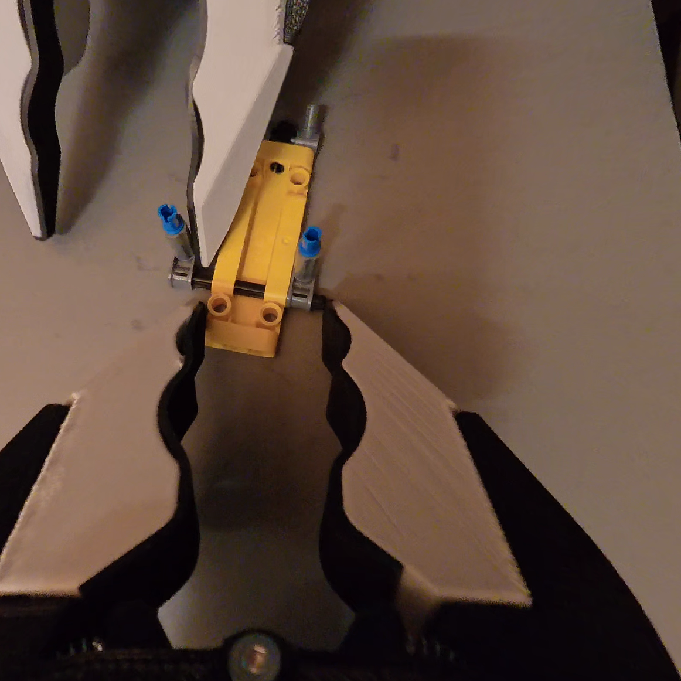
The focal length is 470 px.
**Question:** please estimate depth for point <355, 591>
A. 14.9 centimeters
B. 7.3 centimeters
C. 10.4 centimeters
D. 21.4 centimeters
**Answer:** B

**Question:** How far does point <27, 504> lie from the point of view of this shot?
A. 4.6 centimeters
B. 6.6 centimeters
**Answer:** B

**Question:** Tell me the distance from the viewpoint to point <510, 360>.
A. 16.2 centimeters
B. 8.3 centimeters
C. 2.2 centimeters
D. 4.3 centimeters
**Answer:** A

